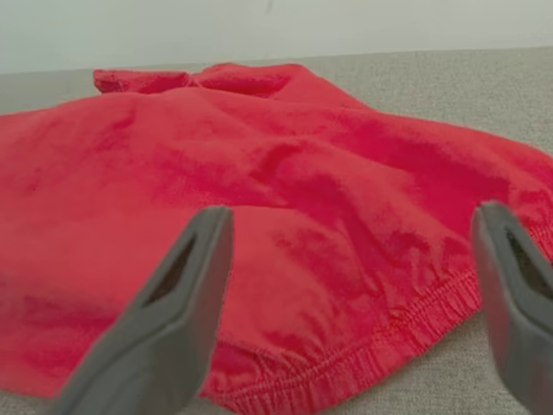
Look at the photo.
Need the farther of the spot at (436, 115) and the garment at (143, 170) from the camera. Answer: the spot at (436, 115)
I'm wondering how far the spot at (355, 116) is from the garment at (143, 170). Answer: About 9.5 cm.
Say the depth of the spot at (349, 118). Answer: It's roughly 27.4 cm from the lens.
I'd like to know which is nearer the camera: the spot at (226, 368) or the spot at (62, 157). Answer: It looks like the spot at (226, 368) is nearer.
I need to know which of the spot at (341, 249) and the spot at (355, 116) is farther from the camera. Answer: I'd go with the spot at (355, 116).
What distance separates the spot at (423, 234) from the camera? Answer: About 22.1 cm.
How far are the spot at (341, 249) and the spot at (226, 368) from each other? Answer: Estimated: 6.2 cm.
